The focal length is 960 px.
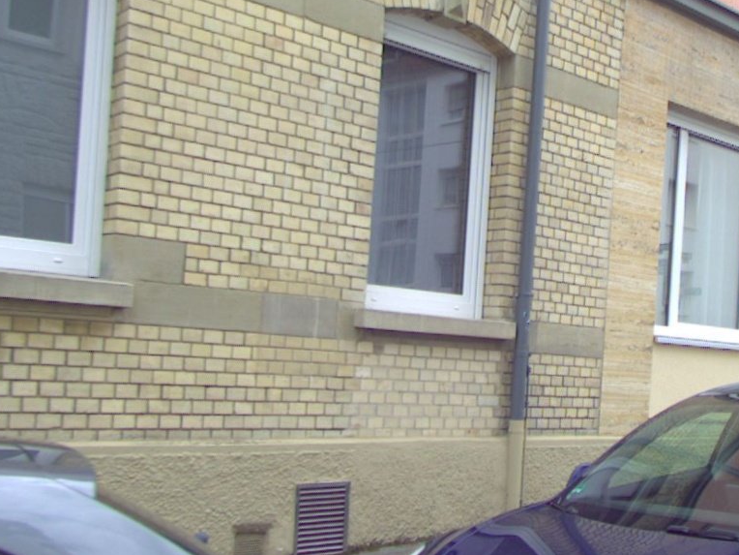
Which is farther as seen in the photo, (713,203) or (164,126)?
(713,203)

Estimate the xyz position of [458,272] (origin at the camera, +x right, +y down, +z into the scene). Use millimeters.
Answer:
(677, -31, 7167)

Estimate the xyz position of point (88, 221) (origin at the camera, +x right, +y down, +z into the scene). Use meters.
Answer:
(-1.54, -0.29, 5.51)

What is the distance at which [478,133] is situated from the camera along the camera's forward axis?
283 inches

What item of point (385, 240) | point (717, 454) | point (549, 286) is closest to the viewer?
point (717, 454)

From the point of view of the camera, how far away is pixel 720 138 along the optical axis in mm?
9064

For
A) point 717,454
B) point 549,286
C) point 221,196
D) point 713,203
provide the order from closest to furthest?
point 717,454 → point 221,196 → point 549,286 → point 713,203

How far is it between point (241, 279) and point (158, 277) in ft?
1.70

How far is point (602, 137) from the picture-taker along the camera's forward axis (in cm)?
759

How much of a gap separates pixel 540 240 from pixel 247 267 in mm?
2479

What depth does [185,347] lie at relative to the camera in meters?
5.54

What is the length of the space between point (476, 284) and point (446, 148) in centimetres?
98

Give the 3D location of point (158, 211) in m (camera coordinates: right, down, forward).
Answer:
(-1.15, -0.34, 5.45)

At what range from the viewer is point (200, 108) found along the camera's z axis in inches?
221

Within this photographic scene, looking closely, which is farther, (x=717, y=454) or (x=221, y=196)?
(x=221, y=196)

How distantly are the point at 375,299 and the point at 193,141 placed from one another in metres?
1.68

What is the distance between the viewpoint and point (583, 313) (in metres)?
7.48

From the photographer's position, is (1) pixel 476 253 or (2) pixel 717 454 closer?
(2) pixel 717 454

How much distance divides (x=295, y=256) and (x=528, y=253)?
1.86m

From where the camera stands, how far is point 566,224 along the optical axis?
7.35 m

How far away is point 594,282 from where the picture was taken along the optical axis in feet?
24.8

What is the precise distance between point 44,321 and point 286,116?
1.85m

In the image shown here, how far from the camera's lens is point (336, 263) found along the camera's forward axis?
6.15 m
